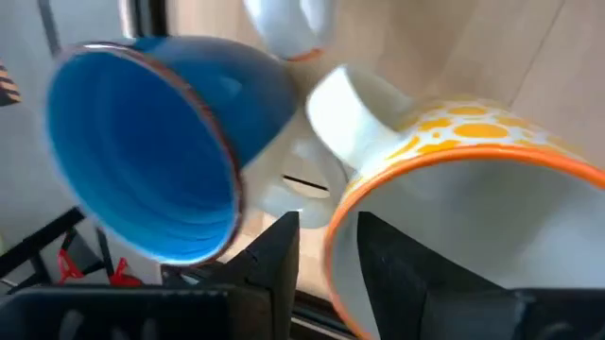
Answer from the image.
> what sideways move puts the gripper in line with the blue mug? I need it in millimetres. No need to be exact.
75 millimeters left
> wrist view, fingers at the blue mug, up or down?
up
